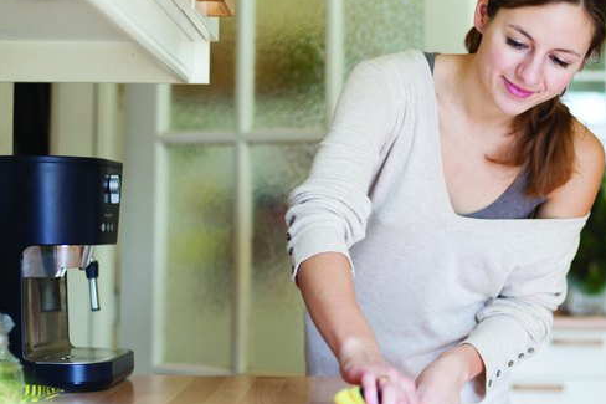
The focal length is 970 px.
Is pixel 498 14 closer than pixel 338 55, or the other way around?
pixel 498 14

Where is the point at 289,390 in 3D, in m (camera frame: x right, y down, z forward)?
(-0.02, 0.23, 1.19)

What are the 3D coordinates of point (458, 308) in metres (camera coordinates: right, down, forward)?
(0.21, 0.14, 1.30)

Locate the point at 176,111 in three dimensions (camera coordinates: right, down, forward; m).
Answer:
(-0.28, -0.20, 2.18)

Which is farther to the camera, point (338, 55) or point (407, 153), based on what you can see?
point (338, 55)

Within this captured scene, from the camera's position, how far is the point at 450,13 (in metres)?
2.07

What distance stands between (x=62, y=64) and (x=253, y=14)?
837 millimetres

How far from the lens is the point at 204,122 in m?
2.16

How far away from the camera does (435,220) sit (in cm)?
125

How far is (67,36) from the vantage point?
1.30m

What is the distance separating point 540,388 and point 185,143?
102 centimetres

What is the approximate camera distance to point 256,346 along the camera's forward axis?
7.05 feet

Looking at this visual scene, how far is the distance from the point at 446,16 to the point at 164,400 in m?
1.21

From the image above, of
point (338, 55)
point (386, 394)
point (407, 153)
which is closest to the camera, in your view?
point (386, 394)

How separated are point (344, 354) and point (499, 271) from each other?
17.8 inches

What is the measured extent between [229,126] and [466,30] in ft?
1.82

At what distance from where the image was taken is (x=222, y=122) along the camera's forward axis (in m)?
2.15

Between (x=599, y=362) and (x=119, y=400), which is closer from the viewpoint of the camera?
(x=119, y=400)

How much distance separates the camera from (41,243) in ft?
3.77

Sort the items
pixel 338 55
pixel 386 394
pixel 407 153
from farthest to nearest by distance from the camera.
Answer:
pixel 338 55 > pixel 407 153 > pixel 386 394

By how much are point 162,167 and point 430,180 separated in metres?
1.06

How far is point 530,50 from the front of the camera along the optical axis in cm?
111

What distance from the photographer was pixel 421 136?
1244mm
